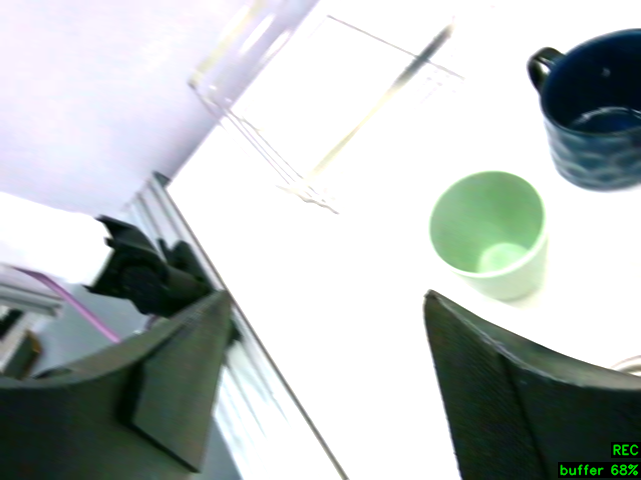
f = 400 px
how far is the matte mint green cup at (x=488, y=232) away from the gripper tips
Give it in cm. 22.8 cm.
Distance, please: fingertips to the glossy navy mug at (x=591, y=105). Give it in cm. 32.0 cm.
